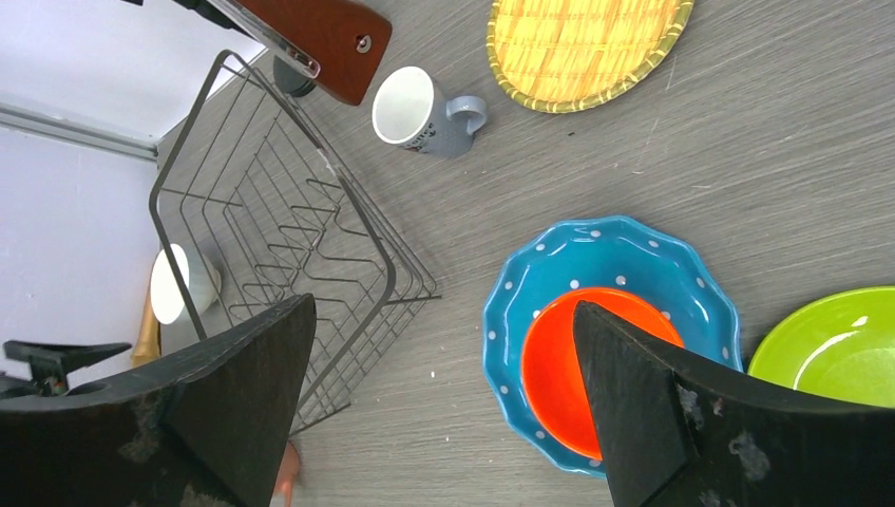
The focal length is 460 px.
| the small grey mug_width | 2.2 inches |
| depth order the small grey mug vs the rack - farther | The rack |
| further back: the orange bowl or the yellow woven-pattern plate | The yellow woven-pattern plate |
